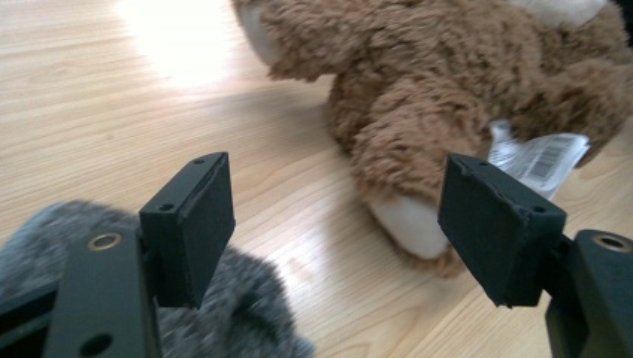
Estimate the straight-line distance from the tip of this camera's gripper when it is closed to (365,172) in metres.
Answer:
0.075

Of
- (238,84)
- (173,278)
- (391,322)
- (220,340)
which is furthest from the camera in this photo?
(238,84)

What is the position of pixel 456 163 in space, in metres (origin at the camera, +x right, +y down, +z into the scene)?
(0.042, -0.005, 0.097)

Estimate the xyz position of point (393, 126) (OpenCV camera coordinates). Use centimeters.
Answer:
(4.3, -3.0, 18.1)

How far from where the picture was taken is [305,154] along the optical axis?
25.2cm

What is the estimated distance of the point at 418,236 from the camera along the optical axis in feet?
0.572

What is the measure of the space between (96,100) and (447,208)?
272mm

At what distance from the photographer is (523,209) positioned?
0.071 m

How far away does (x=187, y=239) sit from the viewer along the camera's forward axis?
0.239ft

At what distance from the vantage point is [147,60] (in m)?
0.292

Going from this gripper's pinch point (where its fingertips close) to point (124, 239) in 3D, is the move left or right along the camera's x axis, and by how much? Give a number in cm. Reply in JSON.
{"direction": "left", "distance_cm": 4.7}

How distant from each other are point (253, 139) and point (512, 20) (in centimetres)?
19.6

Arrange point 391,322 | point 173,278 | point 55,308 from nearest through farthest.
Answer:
1. point 55,308
2. point 173,278
3. point 391,322

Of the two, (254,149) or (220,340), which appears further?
(254,149)

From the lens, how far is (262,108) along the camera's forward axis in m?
0.276

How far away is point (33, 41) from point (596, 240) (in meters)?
0.402

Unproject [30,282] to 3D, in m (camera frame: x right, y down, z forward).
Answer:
(-0.134, 0.049, 0.151)

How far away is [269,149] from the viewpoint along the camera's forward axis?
0.816 feet

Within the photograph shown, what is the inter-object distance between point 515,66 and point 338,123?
12.2 cm

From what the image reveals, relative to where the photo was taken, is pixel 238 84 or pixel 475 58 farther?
pixel 238 84

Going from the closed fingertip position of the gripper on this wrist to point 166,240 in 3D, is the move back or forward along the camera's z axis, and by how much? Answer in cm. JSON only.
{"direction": "back", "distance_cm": 3.6}

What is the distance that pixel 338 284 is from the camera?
0.634 feet

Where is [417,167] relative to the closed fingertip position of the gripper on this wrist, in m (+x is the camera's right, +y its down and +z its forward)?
(0.046, -0.001, 0.056)

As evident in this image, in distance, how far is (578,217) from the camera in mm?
256

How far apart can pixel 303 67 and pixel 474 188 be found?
0.580 feet

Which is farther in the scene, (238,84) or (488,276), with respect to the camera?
(238,84)
